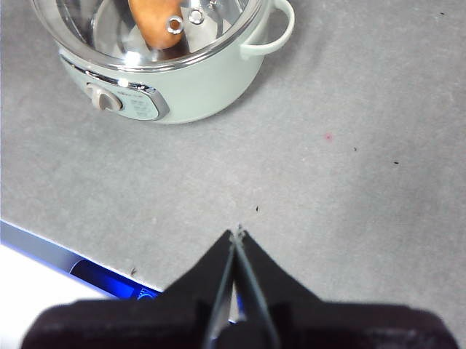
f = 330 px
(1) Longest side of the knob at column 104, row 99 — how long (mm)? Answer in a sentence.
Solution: Along its longest axis, the knob at column 104, row 99 measures 41 millimeters.
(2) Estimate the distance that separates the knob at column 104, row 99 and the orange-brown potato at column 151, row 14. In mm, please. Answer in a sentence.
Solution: Measured point to point, the knob at column 104, row 99 and the orange-brown potato at column 151, row 14 are 107 millimeters apart.
